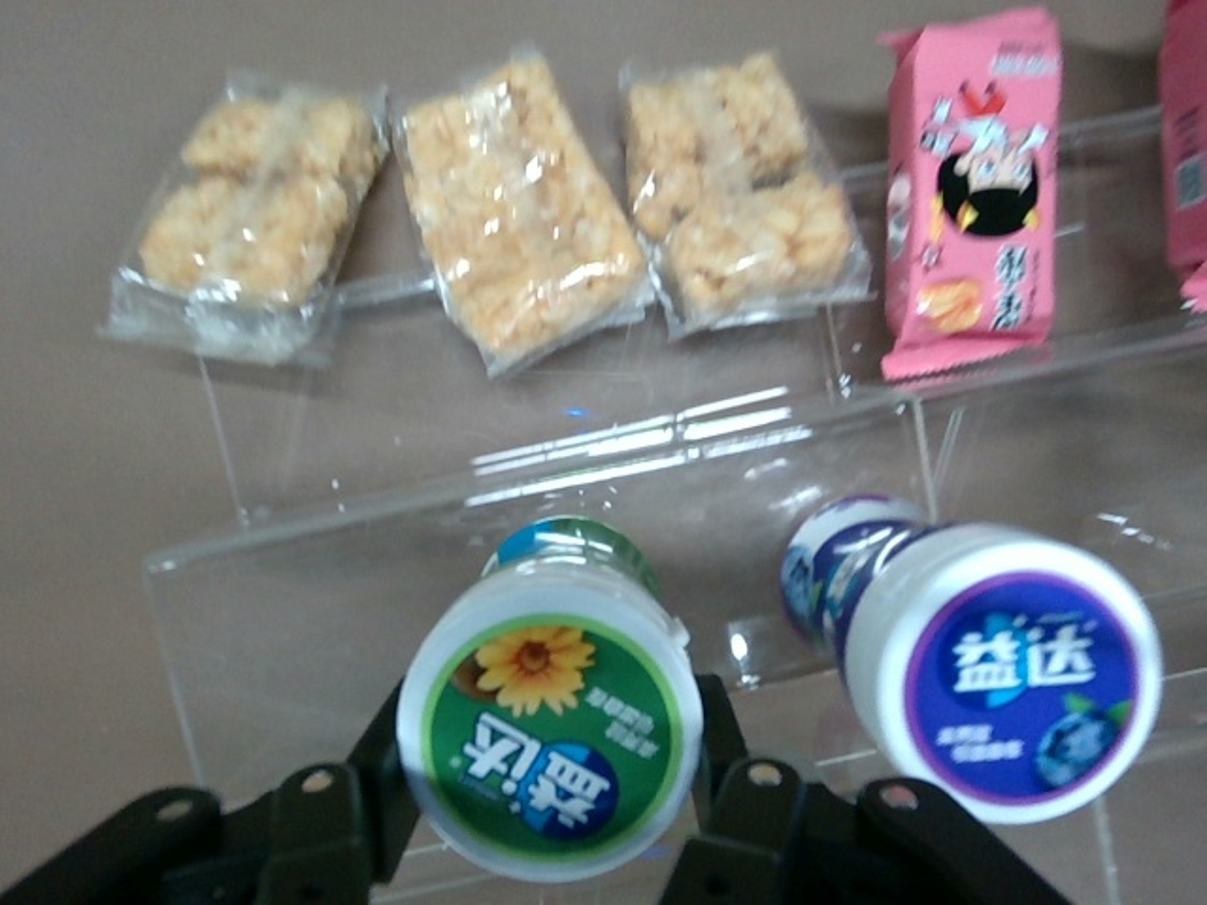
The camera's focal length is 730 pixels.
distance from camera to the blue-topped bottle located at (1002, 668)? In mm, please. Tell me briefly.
Along the camera's viewing axis, the blue-topped bottle located at (1002, 668) is 133mm out.
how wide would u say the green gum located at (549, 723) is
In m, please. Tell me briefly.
From the image, the width of the green gum located at (549, 723) is estimated at 0.05m.
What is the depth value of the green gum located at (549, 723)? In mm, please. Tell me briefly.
The green gum located at (549, 723) has a depth from the camera of 126mm.
